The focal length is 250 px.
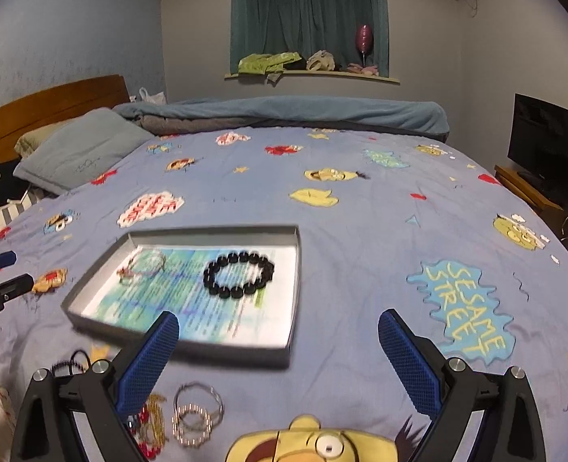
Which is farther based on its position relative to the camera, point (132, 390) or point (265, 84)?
point (265, 84)

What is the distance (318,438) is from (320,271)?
0.649 ft

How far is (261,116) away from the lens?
1130 mm

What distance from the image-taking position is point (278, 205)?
46.6 cm

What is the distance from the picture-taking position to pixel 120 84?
1344 mm

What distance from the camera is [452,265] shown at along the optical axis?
289mm

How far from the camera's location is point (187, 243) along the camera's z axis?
14.36 inches

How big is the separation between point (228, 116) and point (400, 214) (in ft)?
3.344

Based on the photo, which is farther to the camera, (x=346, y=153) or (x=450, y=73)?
(x=450, y=73)

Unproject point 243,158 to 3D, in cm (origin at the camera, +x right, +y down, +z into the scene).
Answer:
(-12.6, -23.0, 75.4)

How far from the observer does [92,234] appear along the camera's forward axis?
0.423 meters

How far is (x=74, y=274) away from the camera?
1.066 feet

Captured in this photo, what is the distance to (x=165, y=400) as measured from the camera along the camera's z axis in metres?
0.168

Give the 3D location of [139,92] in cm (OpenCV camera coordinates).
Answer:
(-122.6, -121.7, 164.0)

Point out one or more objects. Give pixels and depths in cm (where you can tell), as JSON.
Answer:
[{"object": "black bead bracelet", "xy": [239, 274]}, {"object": "thin string bracelet", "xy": [144, 265]}, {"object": "blue cartoon-print sheet", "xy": [360, 223], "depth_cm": 39.8}, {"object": "rolled blue blanket", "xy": [279, 111], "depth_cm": 112.0}, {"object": "shallow grey box lid", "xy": [295, 304], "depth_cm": 23.9}, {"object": "gold chain", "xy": [154, 421]}]

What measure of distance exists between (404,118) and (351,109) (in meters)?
0.260

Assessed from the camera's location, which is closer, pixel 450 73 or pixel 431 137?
pixel 431 137

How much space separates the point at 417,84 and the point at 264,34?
5.470ft
